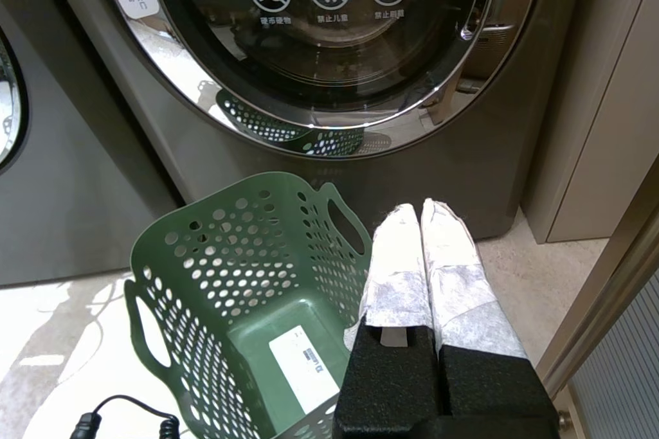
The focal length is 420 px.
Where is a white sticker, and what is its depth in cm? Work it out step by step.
Position in the image: (301, 364)
Endpoints: (286, 378), (320, 358)
Apparent span = sqrt((320 - 286)**2 + (378 - 358)**2) = 39 px
True span ~ 6.8 cm
Distance from the camera = focal length * true span / apparent span = 420 * 6.8 / 39 = 73.2 cm
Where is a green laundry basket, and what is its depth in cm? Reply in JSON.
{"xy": [250, 270], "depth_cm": 74.5}
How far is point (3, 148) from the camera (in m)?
0.645
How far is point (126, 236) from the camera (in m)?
0.830
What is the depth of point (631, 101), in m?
0.619
